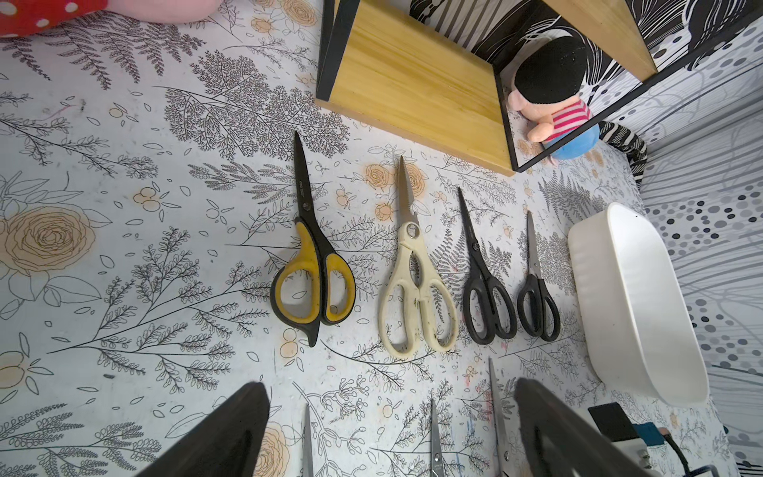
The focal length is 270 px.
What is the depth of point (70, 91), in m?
0.184
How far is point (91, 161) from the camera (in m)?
0.179
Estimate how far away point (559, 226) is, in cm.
42.3
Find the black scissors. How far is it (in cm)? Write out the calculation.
Position in the image: (481, 282)
Edges: (459, 188), (494, 335)
Apparent size = sqrt((494 - 459)**2 + (335 - 188)**2) = 151 px
Physical size ~ 16.5 cm
Distance = focal length * physical size / apparent size = 270 * 16.5 / 151 = 29.5 cm
